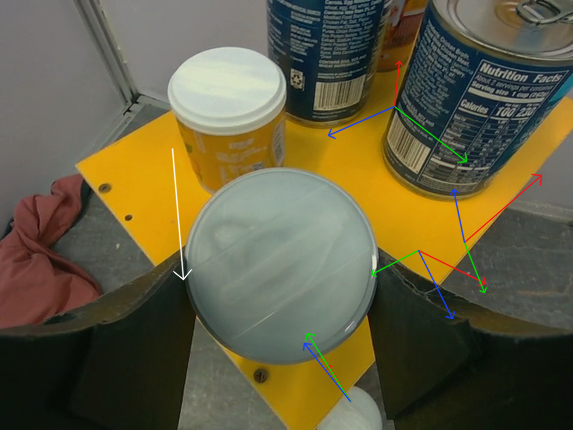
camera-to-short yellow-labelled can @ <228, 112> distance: 18.2 centimeters
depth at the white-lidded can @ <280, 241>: 12.1 centimeters
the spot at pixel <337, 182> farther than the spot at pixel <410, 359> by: 16.0 centimeters
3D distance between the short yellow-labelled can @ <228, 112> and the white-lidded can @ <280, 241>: 9.2 centimeters
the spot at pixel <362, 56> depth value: 22.9 centimeters
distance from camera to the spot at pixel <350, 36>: 21.2 centimeters
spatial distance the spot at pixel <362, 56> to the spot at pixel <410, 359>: 20.0 centimeters
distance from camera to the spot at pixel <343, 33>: 21.0 centimeters
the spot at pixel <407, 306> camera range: 9.1 centimeters
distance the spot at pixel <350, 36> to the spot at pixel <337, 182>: 9.3 centimeters
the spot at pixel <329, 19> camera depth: 20.2 centimeters
